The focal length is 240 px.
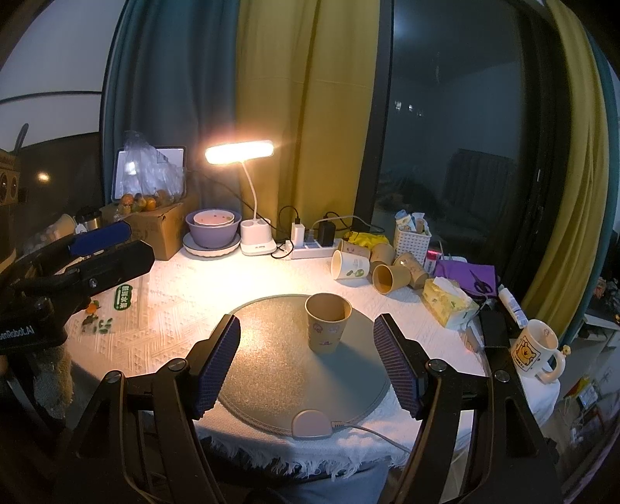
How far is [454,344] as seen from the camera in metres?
0.391

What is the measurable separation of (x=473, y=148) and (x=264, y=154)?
0.809m

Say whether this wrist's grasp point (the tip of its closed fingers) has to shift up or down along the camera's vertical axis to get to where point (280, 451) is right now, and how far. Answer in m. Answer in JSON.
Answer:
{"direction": "down", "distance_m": 0.209}

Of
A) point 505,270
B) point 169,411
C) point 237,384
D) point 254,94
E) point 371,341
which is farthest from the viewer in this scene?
point 505,270

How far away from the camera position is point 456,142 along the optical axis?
2.262 ft

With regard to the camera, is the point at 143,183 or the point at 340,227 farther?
the point at 340,227

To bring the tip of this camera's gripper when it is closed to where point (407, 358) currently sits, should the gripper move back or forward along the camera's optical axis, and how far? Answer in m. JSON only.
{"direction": "back", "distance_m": 0.050}

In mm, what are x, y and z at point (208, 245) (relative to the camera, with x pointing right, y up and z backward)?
(-274, 30, -626)

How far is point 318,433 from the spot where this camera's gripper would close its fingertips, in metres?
0.213

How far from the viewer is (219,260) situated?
2.023 feet

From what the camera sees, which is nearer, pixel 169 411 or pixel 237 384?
pixel 169 411

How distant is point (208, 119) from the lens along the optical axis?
59.3 cm

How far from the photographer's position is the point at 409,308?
50.0 cm

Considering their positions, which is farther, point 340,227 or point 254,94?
point 340,227

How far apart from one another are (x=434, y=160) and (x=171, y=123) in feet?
2.920

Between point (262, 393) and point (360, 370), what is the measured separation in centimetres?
15.7

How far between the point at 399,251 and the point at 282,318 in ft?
1.283

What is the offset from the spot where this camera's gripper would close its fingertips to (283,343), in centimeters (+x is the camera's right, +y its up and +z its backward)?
(-4.2, -11.2, -25.9)

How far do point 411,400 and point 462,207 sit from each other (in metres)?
0.998

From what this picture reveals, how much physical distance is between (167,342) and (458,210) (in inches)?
40.94

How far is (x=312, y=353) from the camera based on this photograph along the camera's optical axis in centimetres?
37.4

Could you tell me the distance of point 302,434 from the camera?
23.5cm

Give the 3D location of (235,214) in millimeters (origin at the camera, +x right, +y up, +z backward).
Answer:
(-214, 125, -691)

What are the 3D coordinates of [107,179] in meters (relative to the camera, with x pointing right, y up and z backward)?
(-0.645, 0.247, -0.543)

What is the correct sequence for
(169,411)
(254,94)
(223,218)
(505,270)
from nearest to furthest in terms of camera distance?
1. (169,411)
2. (254,94)
3. (223,218)
4. (505,270)

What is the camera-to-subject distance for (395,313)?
1.592 feet

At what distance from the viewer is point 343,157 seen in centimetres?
61.1
